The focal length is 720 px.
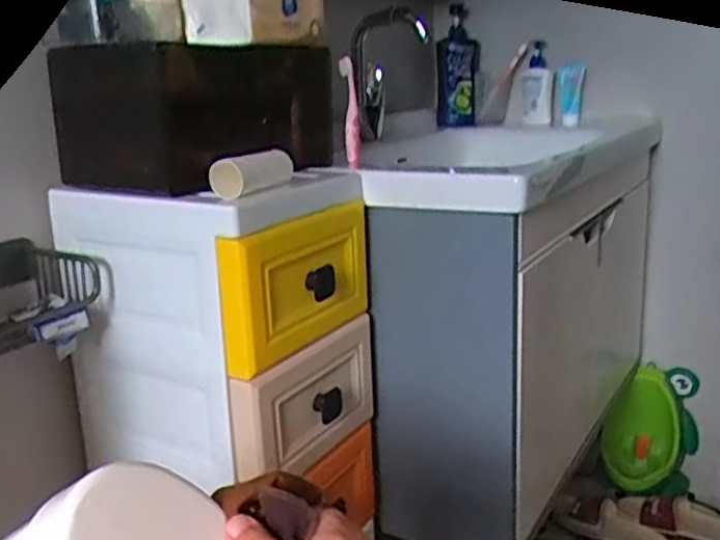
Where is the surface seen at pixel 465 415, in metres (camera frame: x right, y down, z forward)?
(0.134, 0.184, 0.911)

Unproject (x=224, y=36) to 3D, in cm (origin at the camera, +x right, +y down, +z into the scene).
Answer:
(-14.6, -25.3, 78.2)

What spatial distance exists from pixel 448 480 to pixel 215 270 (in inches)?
17.51

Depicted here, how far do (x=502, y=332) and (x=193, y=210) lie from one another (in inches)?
14.99

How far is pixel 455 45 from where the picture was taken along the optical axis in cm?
142.7

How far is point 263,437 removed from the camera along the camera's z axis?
2.460 feet

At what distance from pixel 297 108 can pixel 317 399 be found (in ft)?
1.212

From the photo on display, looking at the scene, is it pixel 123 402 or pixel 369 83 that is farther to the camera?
pixel 369 83

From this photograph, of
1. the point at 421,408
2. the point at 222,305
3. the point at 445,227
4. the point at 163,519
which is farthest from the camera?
the point at 421,408

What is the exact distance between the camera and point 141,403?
0.832 m

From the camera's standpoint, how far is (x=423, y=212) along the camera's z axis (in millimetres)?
849

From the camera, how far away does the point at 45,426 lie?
872mm

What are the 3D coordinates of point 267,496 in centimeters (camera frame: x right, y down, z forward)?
(-5.3, 13.0, 41.2)

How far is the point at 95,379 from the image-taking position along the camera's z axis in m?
0.858

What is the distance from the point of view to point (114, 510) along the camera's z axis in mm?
374

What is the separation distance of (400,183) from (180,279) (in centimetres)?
27.5

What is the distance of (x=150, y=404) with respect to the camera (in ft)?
2.711

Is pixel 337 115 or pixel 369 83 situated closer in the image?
pixel 337 115

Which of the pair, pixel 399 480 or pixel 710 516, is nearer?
pixel 399 480

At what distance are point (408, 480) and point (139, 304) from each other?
1.406 feet

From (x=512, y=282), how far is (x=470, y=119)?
0.727 meters

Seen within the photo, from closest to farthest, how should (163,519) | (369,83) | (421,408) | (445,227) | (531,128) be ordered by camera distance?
(163,519) → (445,227) → (421,408) → (369,83) → (531,128)

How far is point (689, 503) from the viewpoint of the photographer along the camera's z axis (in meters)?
1.496
